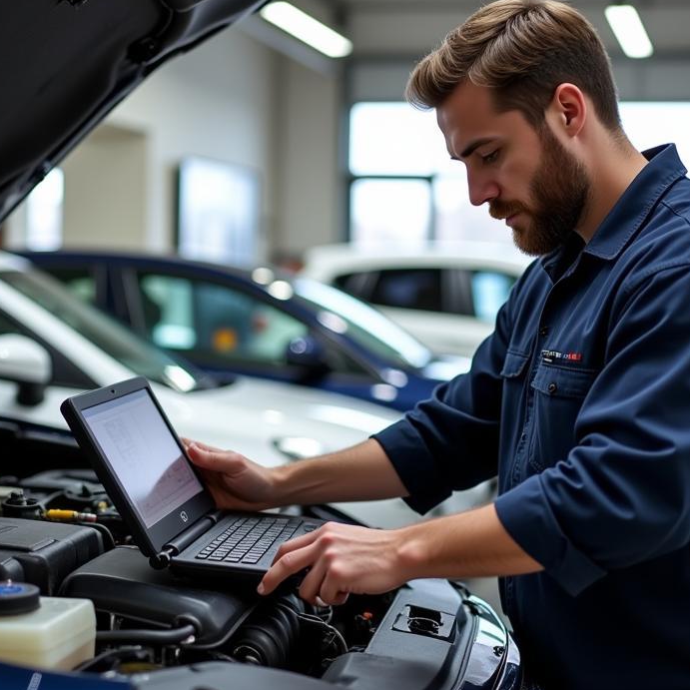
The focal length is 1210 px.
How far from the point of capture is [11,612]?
148 centimetres

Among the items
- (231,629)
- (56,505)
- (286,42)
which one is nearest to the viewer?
(231,629)

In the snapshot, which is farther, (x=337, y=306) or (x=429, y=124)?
(x=429, y=124)

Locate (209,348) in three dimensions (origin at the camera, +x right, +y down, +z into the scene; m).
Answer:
(-0.65, 0.02, 5.77)

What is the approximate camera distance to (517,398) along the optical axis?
6.53ft

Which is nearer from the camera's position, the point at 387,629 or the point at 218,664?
the point at 218,664

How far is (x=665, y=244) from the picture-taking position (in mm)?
1678

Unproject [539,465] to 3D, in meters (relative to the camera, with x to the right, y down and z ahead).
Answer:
(0.29, 0.18, 1.82)

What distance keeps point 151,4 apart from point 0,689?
4.50ft

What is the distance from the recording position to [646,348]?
159 centimetres

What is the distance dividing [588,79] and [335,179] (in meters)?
13.7

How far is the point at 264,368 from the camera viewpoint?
17.8ft

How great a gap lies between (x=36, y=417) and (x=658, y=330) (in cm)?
267

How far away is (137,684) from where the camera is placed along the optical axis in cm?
129

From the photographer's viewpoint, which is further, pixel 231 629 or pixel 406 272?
pixel 406 272

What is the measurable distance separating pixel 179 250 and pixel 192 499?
10614mm

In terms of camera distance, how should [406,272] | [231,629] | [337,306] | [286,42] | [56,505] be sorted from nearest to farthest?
[231,629] < [56,505] < [337,306] < [406,272] < [286,42]

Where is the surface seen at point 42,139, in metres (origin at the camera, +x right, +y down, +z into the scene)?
(-0.59, -0.40, 2.38)

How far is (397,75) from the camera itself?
1502 centimetres

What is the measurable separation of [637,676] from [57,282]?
413 cm

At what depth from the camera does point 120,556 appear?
6.20 ft

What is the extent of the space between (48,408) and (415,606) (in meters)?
2.22

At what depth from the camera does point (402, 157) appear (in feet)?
49.7
